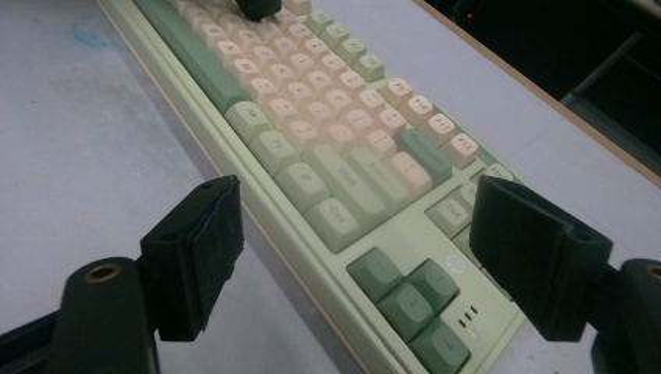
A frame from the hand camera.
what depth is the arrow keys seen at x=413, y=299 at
13.6 cm, roughly.
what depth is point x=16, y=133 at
15.6 cm, roughly.
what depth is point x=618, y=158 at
39.5 cm, roughly.
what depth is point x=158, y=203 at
15.7 cm, roughly.
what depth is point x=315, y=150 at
17.0 cm, roughly.
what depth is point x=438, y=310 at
14.1 cm, roughly.
